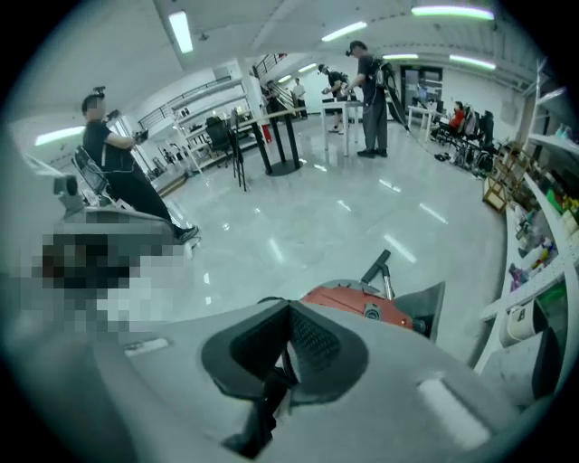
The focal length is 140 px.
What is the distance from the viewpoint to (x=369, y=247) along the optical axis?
0.807 metres

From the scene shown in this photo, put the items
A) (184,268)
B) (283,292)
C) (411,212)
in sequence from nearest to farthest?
(283,292) < (411,212) < (184,268)

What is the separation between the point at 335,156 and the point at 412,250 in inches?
67.38

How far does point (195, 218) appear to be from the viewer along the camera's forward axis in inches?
60.77

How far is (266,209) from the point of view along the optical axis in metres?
1.300

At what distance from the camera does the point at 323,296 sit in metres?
0.308

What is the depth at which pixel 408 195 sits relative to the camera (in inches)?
40.48

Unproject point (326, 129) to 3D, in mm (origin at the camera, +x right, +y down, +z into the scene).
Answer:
(571, -1671, 1862)

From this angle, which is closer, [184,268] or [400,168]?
[184,268]

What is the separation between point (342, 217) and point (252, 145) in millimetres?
3723

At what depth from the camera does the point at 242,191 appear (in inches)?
66.72

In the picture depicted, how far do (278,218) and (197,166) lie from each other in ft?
10.561

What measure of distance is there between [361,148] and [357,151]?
0.170 metres

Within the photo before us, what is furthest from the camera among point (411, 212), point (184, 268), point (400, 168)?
point (400, 168)

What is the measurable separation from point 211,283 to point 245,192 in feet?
3.865

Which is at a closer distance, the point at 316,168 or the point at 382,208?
the point at 382,208

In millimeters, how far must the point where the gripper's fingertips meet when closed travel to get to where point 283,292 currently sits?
702

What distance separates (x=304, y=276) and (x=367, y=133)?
2036 mm

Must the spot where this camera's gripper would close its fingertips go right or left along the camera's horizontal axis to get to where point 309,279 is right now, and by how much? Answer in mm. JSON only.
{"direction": "right", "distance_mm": 118}

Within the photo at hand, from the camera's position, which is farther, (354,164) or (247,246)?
(354,164)

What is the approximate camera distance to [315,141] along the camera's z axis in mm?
2593

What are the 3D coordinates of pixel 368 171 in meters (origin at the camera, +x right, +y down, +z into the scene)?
(0.926, -0.736, 1.417)

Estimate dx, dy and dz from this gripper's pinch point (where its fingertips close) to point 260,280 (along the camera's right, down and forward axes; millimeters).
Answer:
(-185, 246, 717)

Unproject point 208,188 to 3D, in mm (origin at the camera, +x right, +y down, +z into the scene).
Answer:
(-1423, -777, 2106)

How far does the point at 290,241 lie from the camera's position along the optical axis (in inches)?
38.50

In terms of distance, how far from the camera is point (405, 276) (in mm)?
627

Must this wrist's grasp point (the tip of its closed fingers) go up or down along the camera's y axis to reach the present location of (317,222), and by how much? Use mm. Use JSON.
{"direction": "up", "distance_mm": 133}
